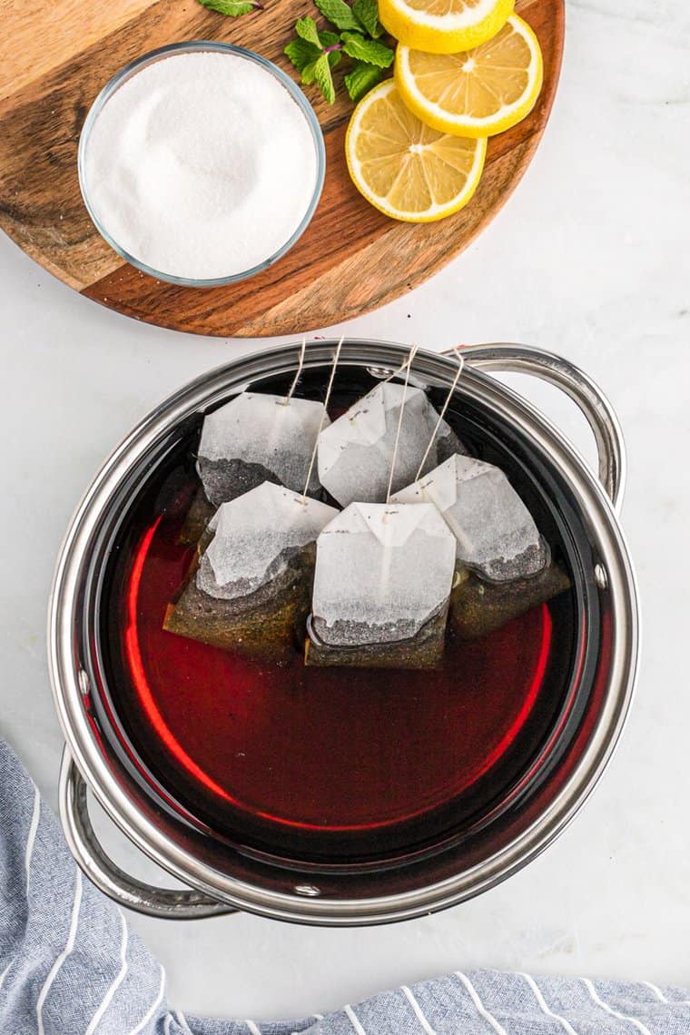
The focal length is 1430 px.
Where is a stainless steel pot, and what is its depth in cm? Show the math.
Position in the image: (454, 858)
Edges: (90, 874), (620, 457)
Apparent span = sqrt((620 - 90)**2 + (874 - 457)**2) = 674 px
Physical span ~ 25.3 cm
Distance from the camera = focal length * physical span / apparent span = 1430 * 25.3 / 674 = 53.7 cm
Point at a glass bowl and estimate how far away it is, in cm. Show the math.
Position in the image: (187, 50)
Edges: (143, 54), (268, 267)
Apparent span = sqrt((268 - 143)**2 + (267 - 54)**2) = 247 px
Physical span ~ 10.2 cm
Distance from the camera = focal length * physical span / apparent span = 1430 * 10.2 / 247 = 59.1 cm
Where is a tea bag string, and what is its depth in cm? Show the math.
Position in the image: (323, 417)
Edges: (302, 502), (343, 334)
Apparent span = sqrt((343 - 302)**2 + (502 - 334)**2) = 173 px
Physical span ~ 6.4 cm
Distance from the camera = focal length * physical span / apparent span = 1430 * 6.4 / 173 = 52.9 cm
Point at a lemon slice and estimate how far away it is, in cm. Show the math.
Position in the image: (474, 83)
Edges: (402, 98), (542, 68)
Apparent span = sqrt((542 - 402)**2 + (98 - 68)**2) = 143 px
Physical span ~ 5.9 cm
Distance from the camera = focal length * physical span / apparent span = 1430 * 5.9 / 143 = 59.0 cm
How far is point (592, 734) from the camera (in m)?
0.538
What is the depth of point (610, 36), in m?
0.641
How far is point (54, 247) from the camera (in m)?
0.607
